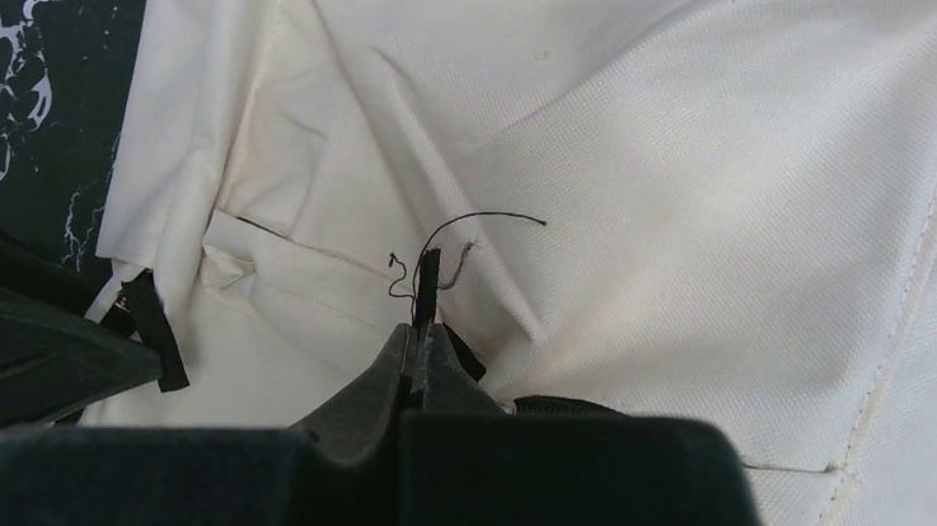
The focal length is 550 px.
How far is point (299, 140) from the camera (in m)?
0.21
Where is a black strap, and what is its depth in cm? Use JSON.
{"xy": [141, 296], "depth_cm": 20.8}
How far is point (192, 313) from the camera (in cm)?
22.3
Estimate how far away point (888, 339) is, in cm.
17.0
